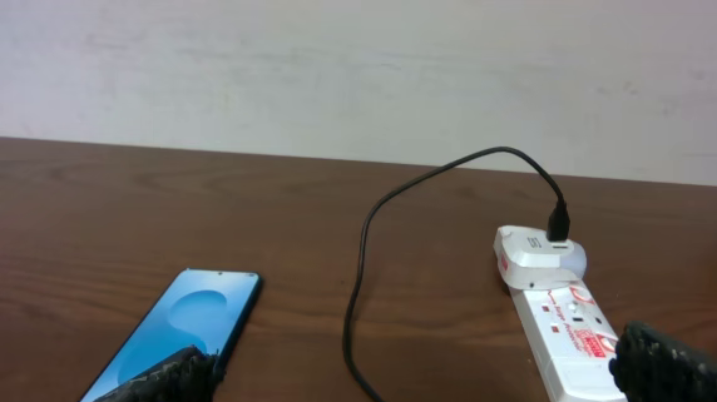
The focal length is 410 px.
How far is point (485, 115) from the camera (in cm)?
56.5
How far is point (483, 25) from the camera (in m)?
0.509
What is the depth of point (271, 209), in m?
0.462
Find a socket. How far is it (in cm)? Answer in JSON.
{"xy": [570, 331], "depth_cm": 30.0}
